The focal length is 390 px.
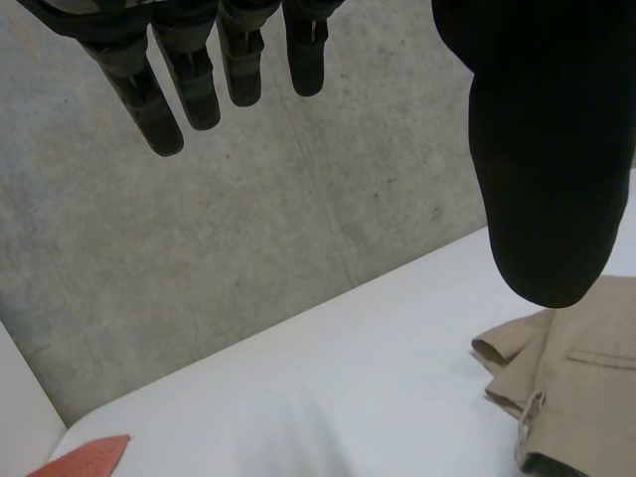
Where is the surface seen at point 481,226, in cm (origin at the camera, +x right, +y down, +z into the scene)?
(34.7, -3.4, 83.1)

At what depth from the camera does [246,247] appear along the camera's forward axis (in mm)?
711

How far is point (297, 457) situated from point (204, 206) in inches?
17.57

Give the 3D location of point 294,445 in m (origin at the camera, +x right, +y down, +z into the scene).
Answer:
(-0.025, 0.208, 0.396)

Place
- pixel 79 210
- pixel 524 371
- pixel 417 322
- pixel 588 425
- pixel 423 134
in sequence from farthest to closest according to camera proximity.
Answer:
pixel 423 134 > pixel 79 210 > pixel 417 322 > pixel 524 371 > pixel 588 425

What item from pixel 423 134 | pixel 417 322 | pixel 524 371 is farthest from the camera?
pixel 423 134

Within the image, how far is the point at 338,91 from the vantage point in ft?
2.347

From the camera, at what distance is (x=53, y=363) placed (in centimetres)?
65.3

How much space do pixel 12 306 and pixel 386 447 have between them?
2.061ft

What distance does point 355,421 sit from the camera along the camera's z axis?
39.7cm

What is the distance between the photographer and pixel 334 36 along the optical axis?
27.58 inches

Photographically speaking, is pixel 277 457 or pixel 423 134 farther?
pixel 423 134

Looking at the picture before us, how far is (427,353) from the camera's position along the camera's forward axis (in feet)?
1.516

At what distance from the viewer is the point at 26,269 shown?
625mm

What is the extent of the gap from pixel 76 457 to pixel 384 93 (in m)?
0.729

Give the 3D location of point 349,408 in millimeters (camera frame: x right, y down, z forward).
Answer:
(33, 180, 419)

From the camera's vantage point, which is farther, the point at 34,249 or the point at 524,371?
the point at 34,249

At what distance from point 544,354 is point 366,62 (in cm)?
58.5

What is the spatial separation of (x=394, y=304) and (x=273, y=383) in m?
0.225

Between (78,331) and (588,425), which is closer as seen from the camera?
(588,425)

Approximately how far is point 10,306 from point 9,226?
131 millimetres

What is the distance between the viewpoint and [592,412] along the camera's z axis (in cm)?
27.5

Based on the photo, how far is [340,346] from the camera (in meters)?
0.559
